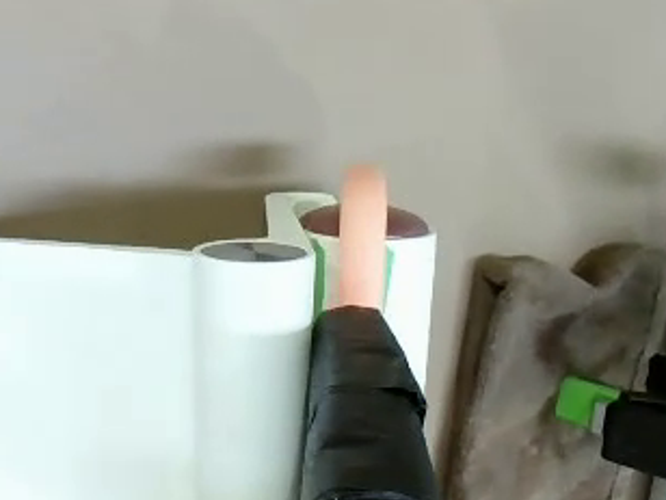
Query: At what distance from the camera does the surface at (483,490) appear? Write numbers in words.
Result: Fourteen inches
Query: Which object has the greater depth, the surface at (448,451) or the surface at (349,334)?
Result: The surface at (448,451)
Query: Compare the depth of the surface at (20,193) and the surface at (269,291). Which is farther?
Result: The surface at (20,193)
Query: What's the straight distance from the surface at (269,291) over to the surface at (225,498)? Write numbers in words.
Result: Two inches
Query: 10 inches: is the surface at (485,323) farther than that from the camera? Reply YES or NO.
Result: YES
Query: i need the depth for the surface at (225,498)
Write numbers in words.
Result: Six inches
